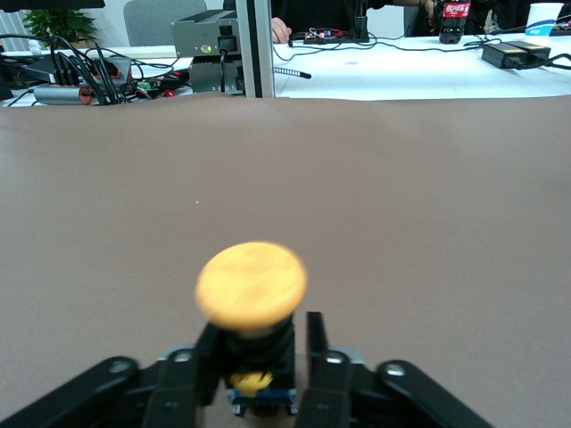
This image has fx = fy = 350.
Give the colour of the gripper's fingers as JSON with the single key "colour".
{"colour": "black"}
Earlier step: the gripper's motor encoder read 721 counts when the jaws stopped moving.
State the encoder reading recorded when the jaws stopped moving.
721 counts
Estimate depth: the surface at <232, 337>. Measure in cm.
~11.7cm
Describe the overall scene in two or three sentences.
A black gripper reaches in from the bottom of the view, with a round yellow-topped object between its jaws, in front of a plain brown surface. Behind it are white desks with cables, electronics, a dark drink bottle with a red label and a paper cup. Part of a person in dark clothing is visible at the far desk.
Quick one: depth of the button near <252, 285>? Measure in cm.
~11.5cm
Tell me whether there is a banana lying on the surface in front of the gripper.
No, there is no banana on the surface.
